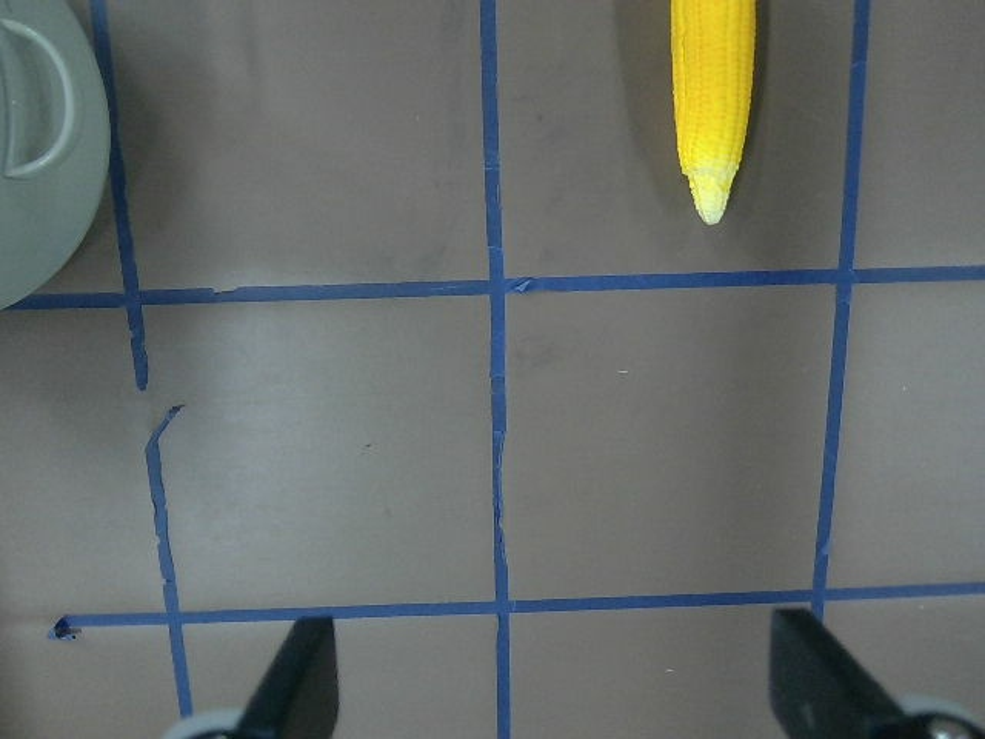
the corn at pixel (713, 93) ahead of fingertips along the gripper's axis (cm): 28
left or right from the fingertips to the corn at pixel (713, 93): right
